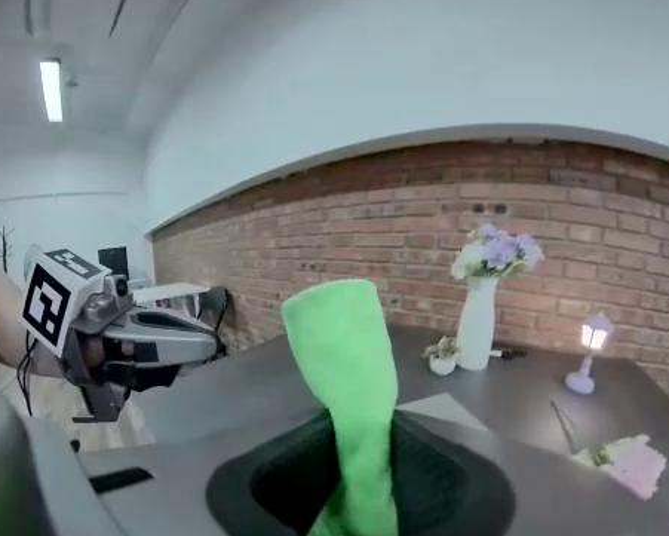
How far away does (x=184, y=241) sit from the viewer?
88.61 inches

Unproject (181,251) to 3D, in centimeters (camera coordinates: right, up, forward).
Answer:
(-170.9, 22.2, 233.0)

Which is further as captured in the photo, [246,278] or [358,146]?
[246,278]

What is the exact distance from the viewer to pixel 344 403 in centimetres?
8.5

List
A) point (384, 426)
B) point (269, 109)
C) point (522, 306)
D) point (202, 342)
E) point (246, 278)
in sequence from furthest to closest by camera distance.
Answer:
point (246, 278) → point (269, 109) → point (522, 306) → point (202, 342) → point (384, 426)

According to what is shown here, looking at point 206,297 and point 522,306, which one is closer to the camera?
point 522,306

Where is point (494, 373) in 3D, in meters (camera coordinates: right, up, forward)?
(0.391, -0.251, 0.426)

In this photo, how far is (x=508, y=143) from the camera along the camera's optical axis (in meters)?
0.57

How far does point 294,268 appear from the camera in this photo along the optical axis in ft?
3.88

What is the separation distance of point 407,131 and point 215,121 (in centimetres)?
146.5

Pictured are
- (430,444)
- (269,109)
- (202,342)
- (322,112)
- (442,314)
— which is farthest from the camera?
(269,109)

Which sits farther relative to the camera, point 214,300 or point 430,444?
point 214,300

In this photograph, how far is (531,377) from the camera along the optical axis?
1.239ft

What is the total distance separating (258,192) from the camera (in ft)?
4.42

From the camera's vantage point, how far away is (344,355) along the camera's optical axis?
0.310ft

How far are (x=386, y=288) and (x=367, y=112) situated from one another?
0.67 metres

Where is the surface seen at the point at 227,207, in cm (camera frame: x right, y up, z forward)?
(-78.1, 45.4, 159.5)

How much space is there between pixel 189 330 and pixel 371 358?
19.3 centimetres

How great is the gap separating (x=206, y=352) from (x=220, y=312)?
57.83 inches

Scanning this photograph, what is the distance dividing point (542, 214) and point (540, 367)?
1.520 ft

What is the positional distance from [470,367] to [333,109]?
101.7 cm

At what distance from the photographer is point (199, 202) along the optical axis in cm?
163.3

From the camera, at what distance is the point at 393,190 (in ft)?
2.73
